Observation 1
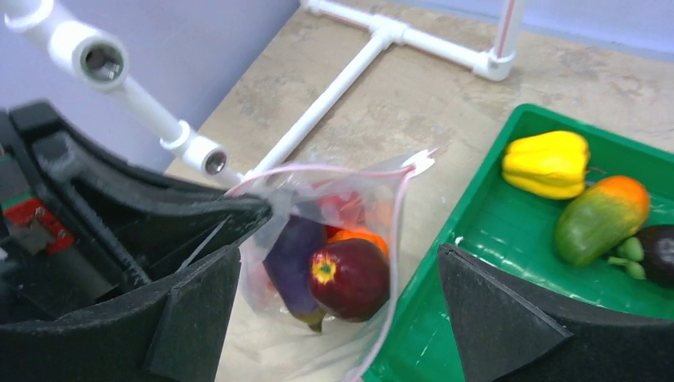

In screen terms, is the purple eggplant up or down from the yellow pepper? Down
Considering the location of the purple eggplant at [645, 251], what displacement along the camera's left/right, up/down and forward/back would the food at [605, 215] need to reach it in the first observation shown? 2.5 centimetres right, 3.4 centimetres down, 1.8 centimetres back
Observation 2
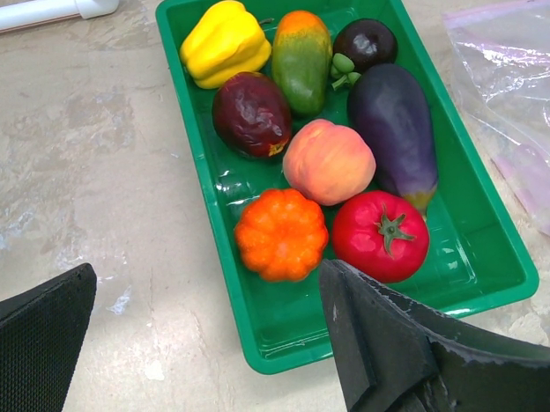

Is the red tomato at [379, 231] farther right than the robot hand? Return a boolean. True
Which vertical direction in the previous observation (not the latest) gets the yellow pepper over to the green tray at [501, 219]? Down
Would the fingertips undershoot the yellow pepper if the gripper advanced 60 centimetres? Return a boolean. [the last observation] False
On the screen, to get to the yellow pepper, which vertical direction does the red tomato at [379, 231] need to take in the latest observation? Up
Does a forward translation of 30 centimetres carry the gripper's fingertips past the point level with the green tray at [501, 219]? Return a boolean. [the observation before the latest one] True
